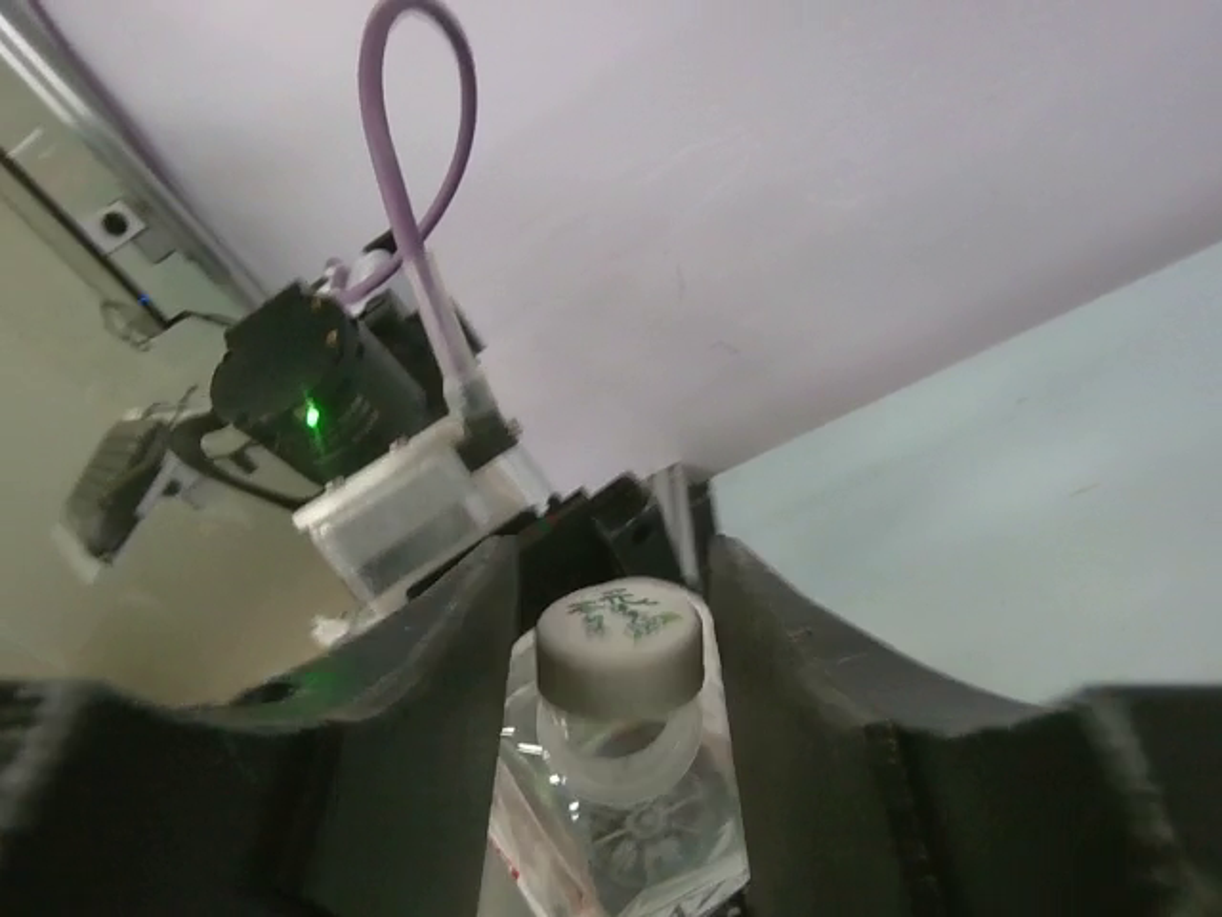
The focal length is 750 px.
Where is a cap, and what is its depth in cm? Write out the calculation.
Location: (621, 640)
Edge pixels: (537, 649), (701, 649)
Apparent span = 701 - 537 = 164 px
Actual span: about 3.2 cm
Distance from the camera = focal length * actual span / apparent span = 750 * 3.2 / 164 = 14.6 cm
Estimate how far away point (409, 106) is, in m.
0.729
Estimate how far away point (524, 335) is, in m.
0.871
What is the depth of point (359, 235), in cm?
80.3
